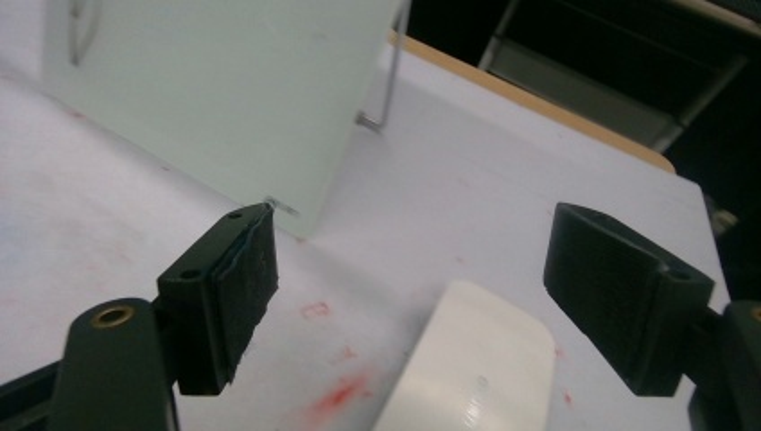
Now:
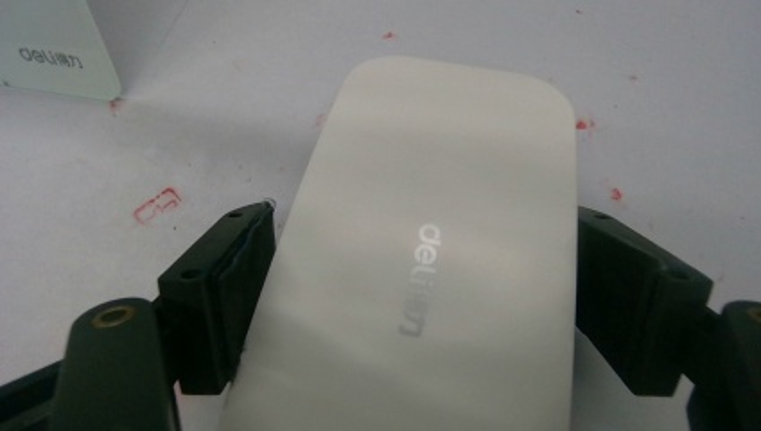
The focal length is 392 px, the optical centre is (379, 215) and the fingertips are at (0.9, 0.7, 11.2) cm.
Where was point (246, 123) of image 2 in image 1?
[373, 281]
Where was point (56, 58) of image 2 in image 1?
[285, 207]
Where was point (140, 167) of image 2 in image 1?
[309, 284]
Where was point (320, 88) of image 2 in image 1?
[417, 277]
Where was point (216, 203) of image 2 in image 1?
[348, 321]
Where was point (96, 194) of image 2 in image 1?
[281, 291]
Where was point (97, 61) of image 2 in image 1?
[309, 219]
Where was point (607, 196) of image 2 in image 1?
[562, 398]
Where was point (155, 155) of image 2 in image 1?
[318, 280]
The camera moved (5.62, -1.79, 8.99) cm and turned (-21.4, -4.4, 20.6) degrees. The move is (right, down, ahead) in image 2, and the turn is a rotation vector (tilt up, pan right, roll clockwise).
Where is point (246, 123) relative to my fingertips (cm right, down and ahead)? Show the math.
Same point in image 1: (373, 281)
Lens distortion: small
Without the rotation = (373, 281) rotated by (21.4, 4.4, -20.6) degrees = (400, 128)
Shift in x = 400 - 246 = 154 px
Pixels from centre = 400 - 379 = 21 px
Depth = (focal length * move right - pixels from centre * move ahead) / shift = (392 * 5.62 - 21 * 8.99) / 154 = (2203.04 - 188.79) / 154 = 2014.25 / 154 = 13.1 cm
Right of the camera = (x - centre x) * depth / focal length = (246 - 379) * 13.1 / 392 = -4.4 cm
Down from the camera = (y - centre y) * depth / focal length = (123 - 215) * 13.1 / 392 = -3.1 cm
Offset = (right, down, depth) - fingertips = (-4.4, -3.1, 13.1) - (0.9, 0.7, 11.2) = (-5.3, -3.8, 1.9) cm
Is that point where the fingertips would close? no
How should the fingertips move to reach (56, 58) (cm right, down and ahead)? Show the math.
Same point in image 1: (285, 207)
Lens distortion: small
Without the rotation = (285, 207) rotated by (21.4, 4.4, -20.6) degrees = (287, 88)
Shift in x = 287 - 56 = 231 px
Pixels from centre = 287 - 379 = -92 px
Depth = (focal length * move right - pixels from centre * move ahead) / shift = (392 * 5.62 - (-92) * 8.99) / 231 = (2203.04 - (-827.08)) / 231 = 3030.12 / 231 = 13.1 cm
Right of the camera = (x - centre x) * depth / focal length = (56 - 379) * 13.1 / 392 = -10.8 cm
Down from the camera = (y - centre y) * depth / focal length = (58 - 215) * 13.1 / 392 = -5.2 cm
Offset = (right, down, depth) - fingertips = (-10.8, -5.2, 13.1) - (0.9, 0.7, 11.2) = (-11.7, -5.9, 1.9) cm
Is that point where the fingertips would close? no
